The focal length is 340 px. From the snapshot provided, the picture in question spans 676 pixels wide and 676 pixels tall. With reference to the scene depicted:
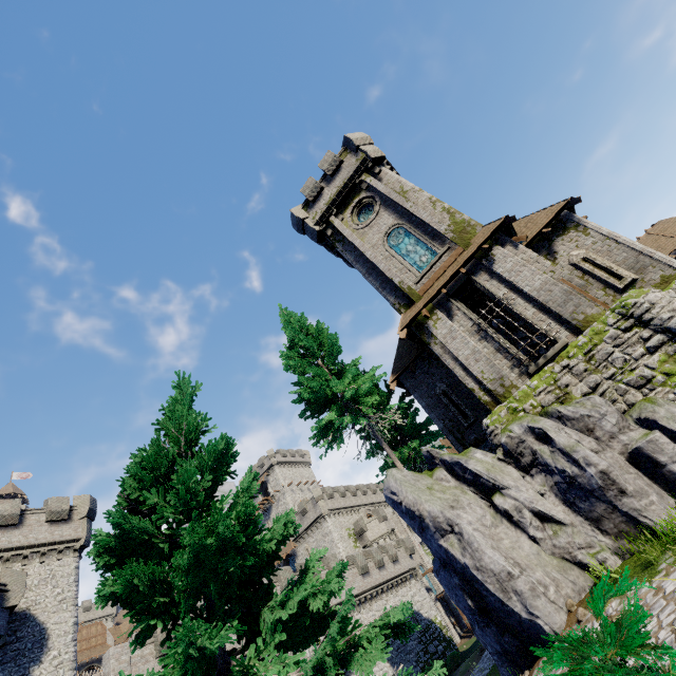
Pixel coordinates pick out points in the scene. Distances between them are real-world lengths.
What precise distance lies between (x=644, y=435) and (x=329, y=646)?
973 centimetres

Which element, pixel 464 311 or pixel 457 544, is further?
pixel 464 311

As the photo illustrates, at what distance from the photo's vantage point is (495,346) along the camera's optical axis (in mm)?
14266

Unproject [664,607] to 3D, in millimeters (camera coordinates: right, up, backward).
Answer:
(5055, -4173, -5227)

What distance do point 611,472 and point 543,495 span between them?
7.06 feet

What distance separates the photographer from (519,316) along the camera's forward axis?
14.1 metres

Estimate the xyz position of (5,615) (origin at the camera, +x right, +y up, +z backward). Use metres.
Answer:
(-19.50, -16.28, -19.84)

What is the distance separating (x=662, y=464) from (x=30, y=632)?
34.5 metres

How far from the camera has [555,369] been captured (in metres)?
12.3

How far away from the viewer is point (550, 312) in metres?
13.3

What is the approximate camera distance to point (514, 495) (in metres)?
10.3

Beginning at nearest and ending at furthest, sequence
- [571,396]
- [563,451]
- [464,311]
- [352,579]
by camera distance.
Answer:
[563,451], [571,396], [464,311], [352,579]

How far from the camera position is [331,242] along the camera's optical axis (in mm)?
23422

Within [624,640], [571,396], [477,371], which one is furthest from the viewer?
[477,371]

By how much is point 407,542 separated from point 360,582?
1088cm

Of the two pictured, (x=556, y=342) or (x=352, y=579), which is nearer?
(x=556, y=342)

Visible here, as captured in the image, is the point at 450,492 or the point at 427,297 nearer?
the point at 450,492

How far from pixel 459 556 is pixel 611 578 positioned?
351cm

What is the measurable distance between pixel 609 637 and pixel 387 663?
3731cm

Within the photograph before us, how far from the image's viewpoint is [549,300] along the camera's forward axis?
13234mm

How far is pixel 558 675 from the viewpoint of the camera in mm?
2510

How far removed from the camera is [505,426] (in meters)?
11.9

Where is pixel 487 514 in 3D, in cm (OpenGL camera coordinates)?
(475, -562, -1074)
